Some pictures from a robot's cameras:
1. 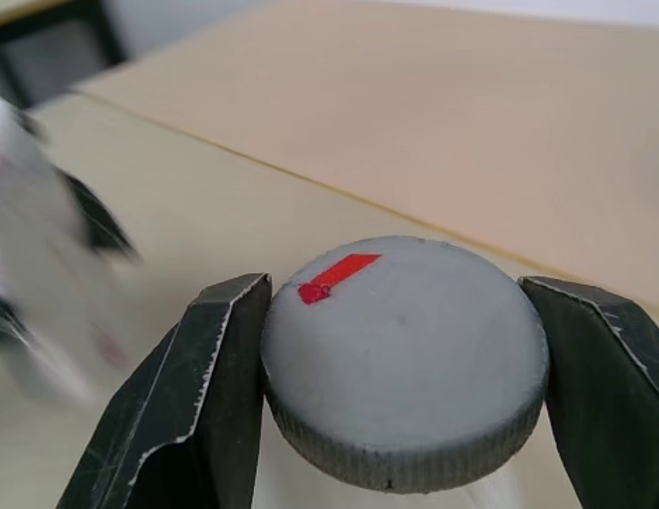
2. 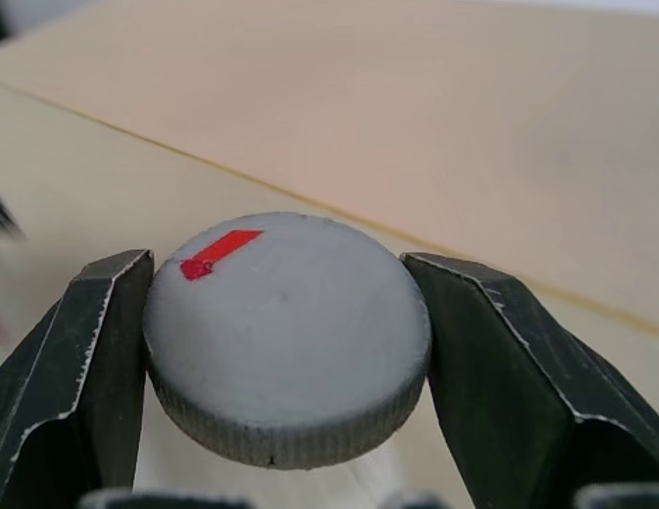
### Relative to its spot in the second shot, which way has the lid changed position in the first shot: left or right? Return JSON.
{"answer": "right"}

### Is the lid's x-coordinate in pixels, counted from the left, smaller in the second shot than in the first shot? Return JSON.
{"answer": "yes"}

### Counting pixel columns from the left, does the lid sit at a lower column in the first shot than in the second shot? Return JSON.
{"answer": "no"}

